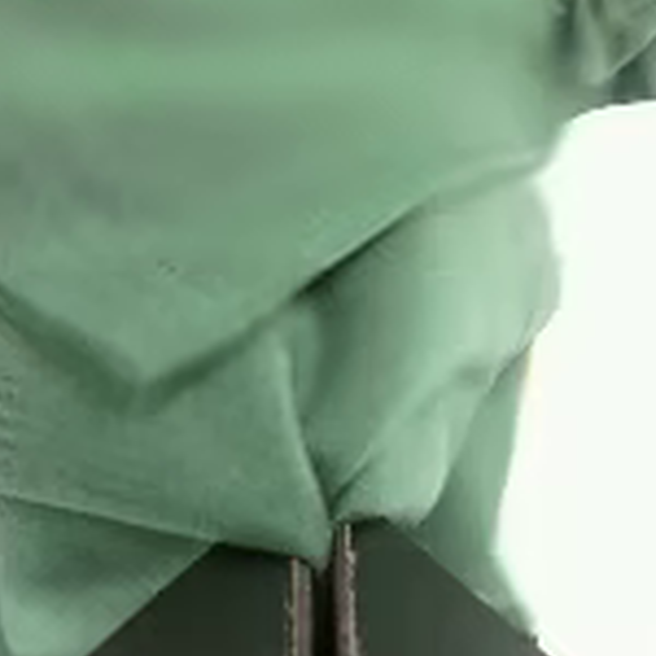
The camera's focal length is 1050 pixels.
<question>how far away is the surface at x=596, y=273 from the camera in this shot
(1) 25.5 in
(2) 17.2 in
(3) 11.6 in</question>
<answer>(2)</answer>
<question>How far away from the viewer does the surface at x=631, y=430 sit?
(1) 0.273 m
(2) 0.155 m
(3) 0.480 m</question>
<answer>(3)</answer>
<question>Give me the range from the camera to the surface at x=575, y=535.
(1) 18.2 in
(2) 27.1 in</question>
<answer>(1)</answer>
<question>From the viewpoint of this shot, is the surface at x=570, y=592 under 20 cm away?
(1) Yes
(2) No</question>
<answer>(2)</answer>
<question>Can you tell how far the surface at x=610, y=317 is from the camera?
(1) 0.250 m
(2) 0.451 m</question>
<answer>(2)</answer>
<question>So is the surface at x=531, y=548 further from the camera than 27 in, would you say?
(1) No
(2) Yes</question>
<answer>(1)</answer>
